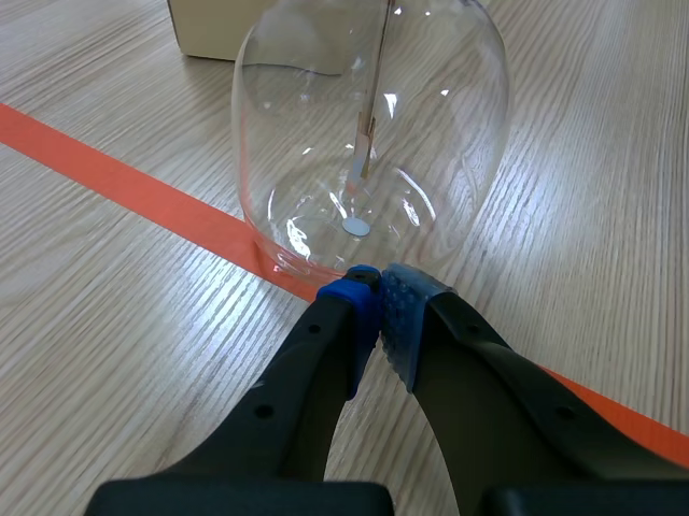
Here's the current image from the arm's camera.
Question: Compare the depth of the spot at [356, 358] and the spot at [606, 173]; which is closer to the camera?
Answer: Out of the spot at [356, 358] and the spot at [606, 173], closest to the camera is the spot at [356, 358].

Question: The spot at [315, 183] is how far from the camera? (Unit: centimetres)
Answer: From the viewpoint of this photo, the spot at [315, 183] is 18.3 centimetres away.

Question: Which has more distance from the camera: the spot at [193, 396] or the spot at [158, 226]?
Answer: Of the spot at [158, 226] and the spot at [193, 396], the camera is farther from the spot at [158, 226].

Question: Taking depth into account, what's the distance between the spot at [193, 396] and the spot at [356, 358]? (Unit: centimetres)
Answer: distance from the spot at [193, 396] to the spot at [356, 358] is roughly 6.3 centimetres

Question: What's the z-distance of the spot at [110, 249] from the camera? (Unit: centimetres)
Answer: The spot at [110, 249] lies at roughly 16.8 centimetres from the camera.

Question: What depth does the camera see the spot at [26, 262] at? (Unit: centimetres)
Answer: The distance from the camera to the spot at [26, 262] is 16.1 centimetres.

